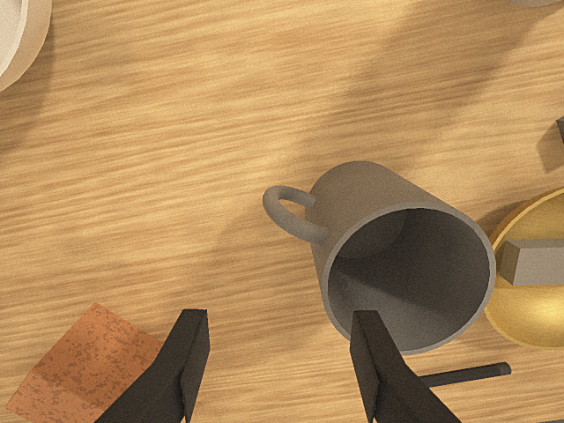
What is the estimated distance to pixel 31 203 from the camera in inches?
10.44

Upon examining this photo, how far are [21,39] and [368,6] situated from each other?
0.21 m

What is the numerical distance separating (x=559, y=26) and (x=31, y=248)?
1.431 feet

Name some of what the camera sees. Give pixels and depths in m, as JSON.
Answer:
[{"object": "box", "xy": [85, 370], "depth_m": 0.240}, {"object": "pencil", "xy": [466, 374], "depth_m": 0.311}, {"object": "mug", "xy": [390, 254], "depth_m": 0.263}, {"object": "bowl", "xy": [533, 304], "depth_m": 0.288}, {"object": "block", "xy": [533, 262], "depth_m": 0.261}]

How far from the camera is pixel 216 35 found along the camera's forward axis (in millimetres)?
229

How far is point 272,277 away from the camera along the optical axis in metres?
0.29

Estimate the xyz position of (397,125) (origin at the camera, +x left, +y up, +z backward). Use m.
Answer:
(-0.087, 0.065, -0.249)

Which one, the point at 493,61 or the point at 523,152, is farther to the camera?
the point at 523,152

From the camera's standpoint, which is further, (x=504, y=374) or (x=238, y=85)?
(x=504, y=374)

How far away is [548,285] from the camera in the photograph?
287 mm

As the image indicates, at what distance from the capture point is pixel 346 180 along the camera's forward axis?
212 millimetres

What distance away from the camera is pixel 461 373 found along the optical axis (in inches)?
12.29

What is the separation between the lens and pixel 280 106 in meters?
0.24

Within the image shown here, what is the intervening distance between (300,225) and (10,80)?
186 mm

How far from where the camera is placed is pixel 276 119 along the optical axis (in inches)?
9.71

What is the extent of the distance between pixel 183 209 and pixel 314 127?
0.401ft

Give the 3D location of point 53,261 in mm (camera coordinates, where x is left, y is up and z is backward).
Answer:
(195, -42, -281)
